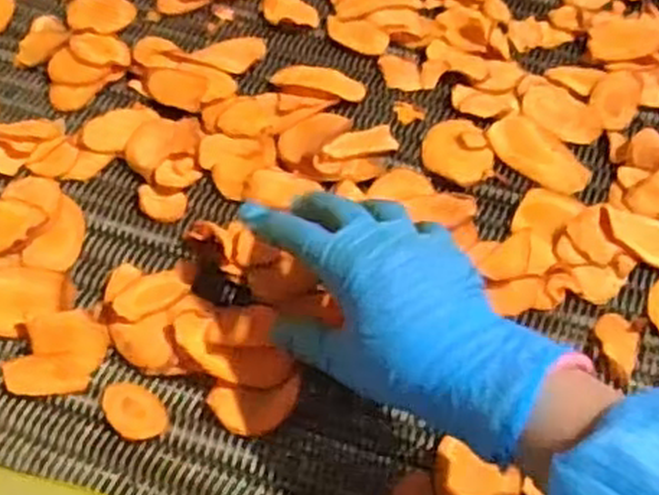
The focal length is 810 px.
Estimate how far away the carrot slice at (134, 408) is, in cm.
43.5
